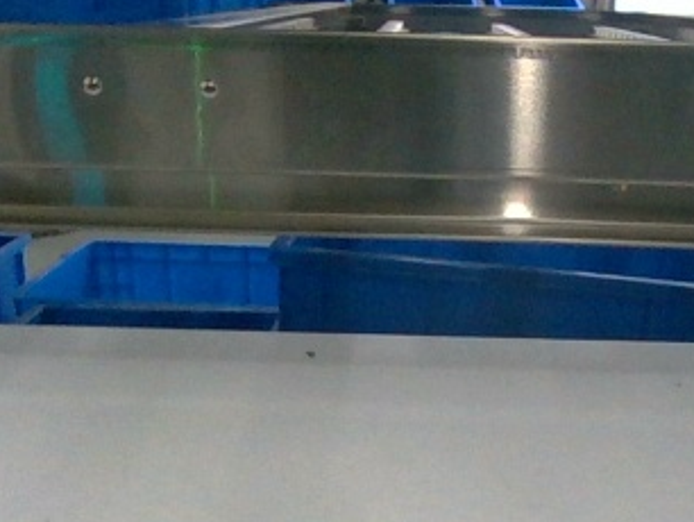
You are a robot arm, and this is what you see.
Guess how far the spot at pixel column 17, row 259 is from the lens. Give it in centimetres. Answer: 148.7
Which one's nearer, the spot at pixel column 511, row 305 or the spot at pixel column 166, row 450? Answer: spot at pixel column 166, row 450
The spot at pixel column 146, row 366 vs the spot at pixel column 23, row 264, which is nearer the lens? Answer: spot at pixel column 146, row 366
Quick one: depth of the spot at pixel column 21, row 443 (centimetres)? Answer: 44.2
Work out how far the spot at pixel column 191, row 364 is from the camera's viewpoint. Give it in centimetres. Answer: 50.4
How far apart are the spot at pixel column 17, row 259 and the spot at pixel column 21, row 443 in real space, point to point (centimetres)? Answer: 111.0
